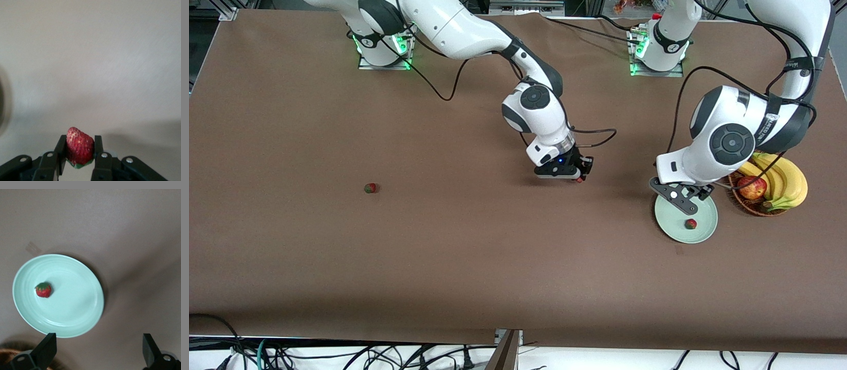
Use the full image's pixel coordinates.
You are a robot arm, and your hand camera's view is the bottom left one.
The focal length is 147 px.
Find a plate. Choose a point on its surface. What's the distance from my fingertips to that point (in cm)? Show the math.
Where the fingertips would meet: at (100, 336), depth ≈ 16.4 cm
Plate: at (58, 295), depth ≈ 33.4 cm
Ahead = object depth - fingertip depth = 33.4 - 16.4 = 17.0 cm
Right of the fingertips ≈ -10.6 cm
Down from the fingertips ≈ -2.8 cm
Straight-line distance = √(ahead² + right² + down²) = √(17.0² + (-10.6)² + (-2.8)²) = 20.2 cm
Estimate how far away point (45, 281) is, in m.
0.324
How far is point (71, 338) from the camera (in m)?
0.378
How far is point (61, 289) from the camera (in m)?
0.329
